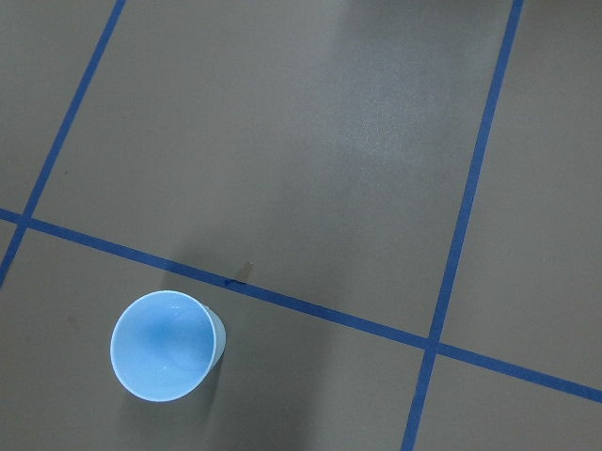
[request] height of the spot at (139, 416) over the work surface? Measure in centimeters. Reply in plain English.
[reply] Its height is 0.0cm.
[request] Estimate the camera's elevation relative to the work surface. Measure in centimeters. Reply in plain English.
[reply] The camera is at 39.5cm.
